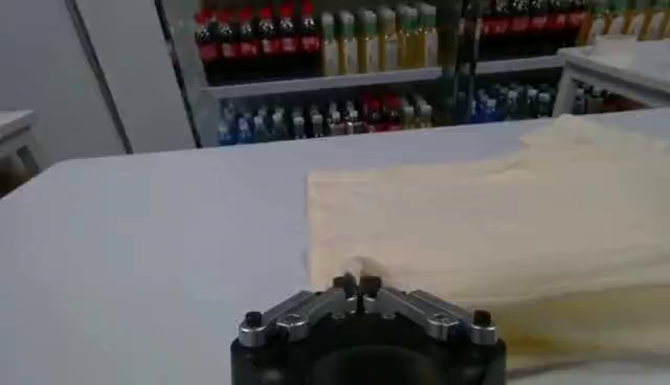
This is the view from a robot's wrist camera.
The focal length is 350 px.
Q1. Please report the distance between the lens and the surface at (372, 129). Report lengths in centimetres. A rough figure will do. Don't use digits.
A1. One hundred thirty-five centimetres

Q2. Report the depth value at the surface at (104, 252). Report lengths in centimetres. A rough figure will do. Don't use digits.
A2. Thirty-six centimetres

Q3. How far does the camera sit from the surface at (101, 173) (centimetres)? A rough figure will do. Don't use digits.
A3. Fifty-two centimetres

Q4. Pick the nearer of the surface at (341, 161) and the surface at (265, 22).
A4. The surface at (341, 161)

Q5. Compute the depth of the surface at (268, 252) in camera coordinates. Report lengths in centimetres. A rough figure will do. Don't use digits.
A5. Thirty-four centimetres

